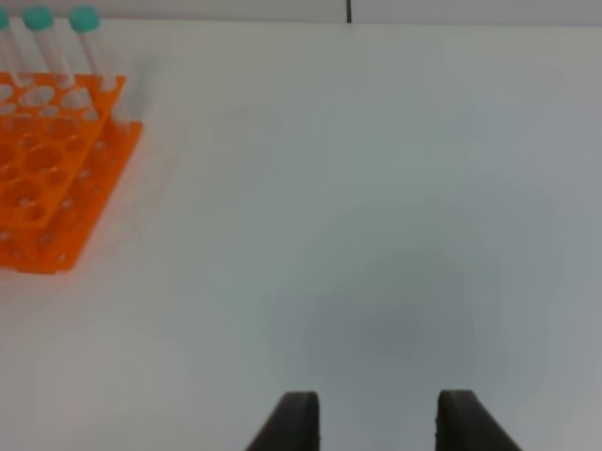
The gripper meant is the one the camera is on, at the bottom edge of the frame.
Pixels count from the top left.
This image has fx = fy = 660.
For the fingers to line up with the rack at pixel <50, 166>, the hand should shift 8.1 inches left.
